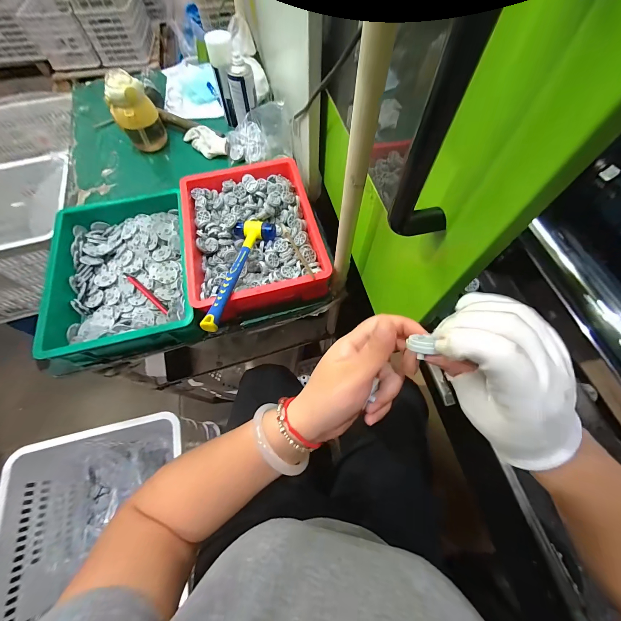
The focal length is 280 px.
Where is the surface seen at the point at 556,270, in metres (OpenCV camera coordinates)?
(0.387, -0.063, 0.433)

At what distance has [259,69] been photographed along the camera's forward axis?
91.1 centimetres

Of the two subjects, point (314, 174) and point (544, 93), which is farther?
point (314, 174)

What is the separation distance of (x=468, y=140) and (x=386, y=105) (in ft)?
2.65

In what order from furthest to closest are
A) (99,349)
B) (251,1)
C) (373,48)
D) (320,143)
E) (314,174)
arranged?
(251,1) → (314,174) → (320,143) → (99,349) → (373,48)

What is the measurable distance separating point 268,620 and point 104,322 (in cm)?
55.5

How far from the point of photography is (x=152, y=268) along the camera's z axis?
58.1cm

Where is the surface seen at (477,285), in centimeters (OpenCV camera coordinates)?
(32.5, -5.0, 53.7)

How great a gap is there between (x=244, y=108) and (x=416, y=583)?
0.97 metres

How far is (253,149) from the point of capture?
0.74 metres

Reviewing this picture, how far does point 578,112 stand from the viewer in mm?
144

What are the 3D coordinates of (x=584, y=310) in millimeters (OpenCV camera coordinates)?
(401, 0, 403)

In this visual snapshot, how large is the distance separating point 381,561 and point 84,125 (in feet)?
4.20

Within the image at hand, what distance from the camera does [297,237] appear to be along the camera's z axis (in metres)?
0.59

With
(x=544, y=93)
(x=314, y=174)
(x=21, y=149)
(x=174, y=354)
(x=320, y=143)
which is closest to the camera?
(x=544, y=93)

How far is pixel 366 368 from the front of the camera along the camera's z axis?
0.686 ft

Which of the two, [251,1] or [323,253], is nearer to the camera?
[323,253]

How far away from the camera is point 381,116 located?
866 millimetres

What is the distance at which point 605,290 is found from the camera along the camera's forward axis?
0.39 meters

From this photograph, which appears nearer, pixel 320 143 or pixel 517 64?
pixel 517 64

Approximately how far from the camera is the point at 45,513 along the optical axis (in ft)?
2.10

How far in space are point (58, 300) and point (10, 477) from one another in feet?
1.36

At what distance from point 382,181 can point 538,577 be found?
0.68 metres
